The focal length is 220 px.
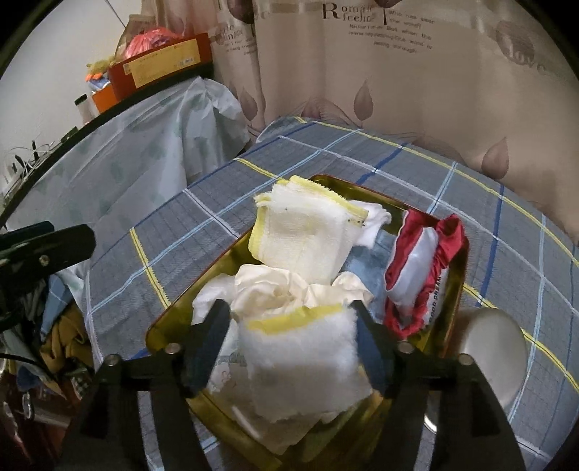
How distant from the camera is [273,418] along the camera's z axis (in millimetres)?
91

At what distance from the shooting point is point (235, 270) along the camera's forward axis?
0.187 m

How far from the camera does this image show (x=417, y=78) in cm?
25.1

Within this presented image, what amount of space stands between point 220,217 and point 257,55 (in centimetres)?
38.7

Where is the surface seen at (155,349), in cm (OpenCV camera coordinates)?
(-10.1, 7.9, 13.5)

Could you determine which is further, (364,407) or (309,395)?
(364,407)

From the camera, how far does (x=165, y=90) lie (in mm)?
501

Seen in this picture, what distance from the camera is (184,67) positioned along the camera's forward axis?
490mm

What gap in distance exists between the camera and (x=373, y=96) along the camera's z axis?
34.7 cm

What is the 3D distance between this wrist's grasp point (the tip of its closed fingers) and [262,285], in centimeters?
2.2

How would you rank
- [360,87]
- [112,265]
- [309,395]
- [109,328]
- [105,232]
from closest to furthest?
1. [309,395]
2. [109,328]
3. [112,265]
4. [360,87]
5. [105,232]

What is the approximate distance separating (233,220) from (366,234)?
0.570ft

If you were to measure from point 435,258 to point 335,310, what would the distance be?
10.1cm

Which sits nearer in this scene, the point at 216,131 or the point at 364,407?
the point at 364,407

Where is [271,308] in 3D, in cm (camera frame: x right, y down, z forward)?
(-1.0, 3.8, 13.2)

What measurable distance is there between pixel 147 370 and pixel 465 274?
0.670ft

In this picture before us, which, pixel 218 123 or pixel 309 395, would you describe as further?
pixel 218 123

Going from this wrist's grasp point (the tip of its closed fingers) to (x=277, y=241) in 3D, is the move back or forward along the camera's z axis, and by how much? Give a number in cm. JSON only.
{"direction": "forward", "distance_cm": 3.1}

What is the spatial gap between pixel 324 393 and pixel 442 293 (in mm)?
127

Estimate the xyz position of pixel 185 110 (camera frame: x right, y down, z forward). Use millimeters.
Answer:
(-336, -441, 575)

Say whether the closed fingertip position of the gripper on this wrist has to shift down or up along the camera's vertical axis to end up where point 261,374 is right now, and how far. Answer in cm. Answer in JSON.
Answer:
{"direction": "down", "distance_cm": 2.1}

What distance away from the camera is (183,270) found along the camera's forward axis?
230 mm

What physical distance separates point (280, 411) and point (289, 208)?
12.2 cm

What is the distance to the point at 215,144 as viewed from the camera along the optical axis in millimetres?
704

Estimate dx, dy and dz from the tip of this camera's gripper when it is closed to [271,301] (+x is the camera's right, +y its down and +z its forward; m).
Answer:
(-0.011, -0.002, 0.004)

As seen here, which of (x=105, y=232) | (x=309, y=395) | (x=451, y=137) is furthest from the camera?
(x=105, y=232)

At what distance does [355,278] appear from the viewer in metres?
0.159
